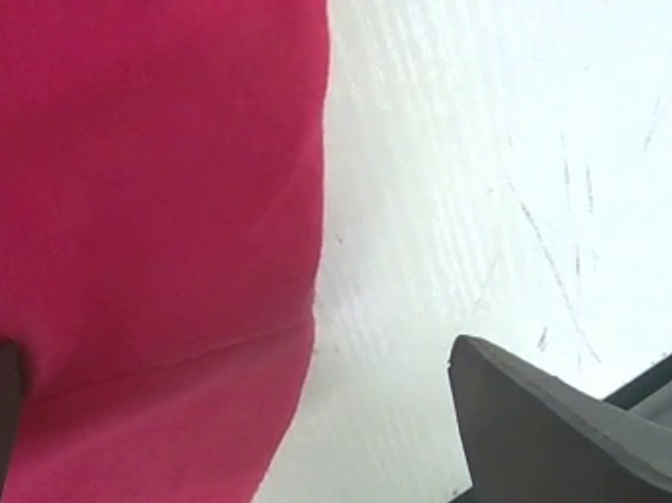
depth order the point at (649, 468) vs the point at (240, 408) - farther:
The point at (240, 408)
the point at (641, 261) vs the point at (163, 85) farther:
The point at (641, 261)
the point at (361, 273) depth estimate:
7.5 inches
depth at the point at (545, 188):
8.2 inches
